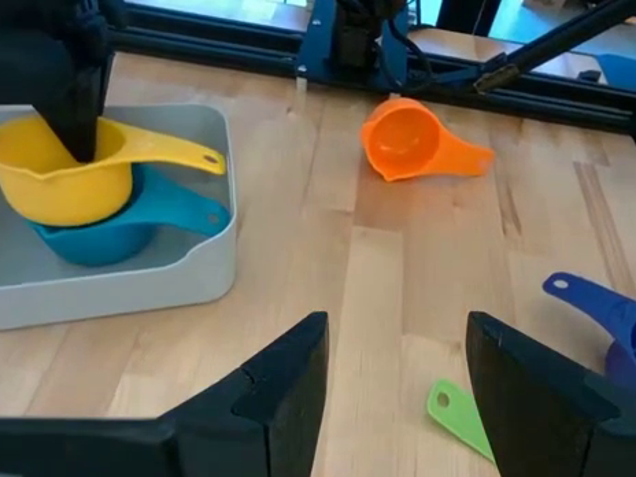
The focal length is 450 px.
Input: Is the teal cup located at (x=118, y=235) to the right of the gripper?
Output: no
Input: In this image, should the gripper shift left or right to widen the gap between itself and the orange cup located at (x=413, y=137)?
Output: left
Input: Please indicate whether the gripper jaws are to the right or left of the yellow cup located at (x=56, y=173) in the image.
Output: right
Input: Judging by the image, which way, down or up, should the orange cup located at (x=413, y=137) go to reach the teal cup located at (x=118, y=235)?
Output: down
Input: Would getting the orange cup located at (x=413, y=137) to the yellow cup located at (x=56, y=173) involve moving it closer to the camera or farther from the camera?
Output: closer
Input: Would 0.1 m of travel straight ahead put the fingertips short of the teal cup located at (x=118, y=235)?
Output: yes
